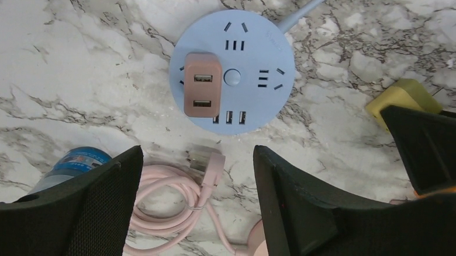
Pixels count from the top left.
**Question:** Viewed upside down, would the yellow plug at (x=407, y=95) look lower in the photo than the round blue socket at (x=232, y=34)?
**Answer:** no

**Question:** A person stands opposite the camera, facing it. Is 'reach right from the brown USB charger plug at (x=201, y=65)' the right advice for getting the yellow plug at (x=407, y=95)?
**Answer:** no

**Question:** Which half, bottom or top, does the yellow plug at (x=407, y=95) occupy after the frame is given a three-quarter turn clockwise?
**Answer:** top

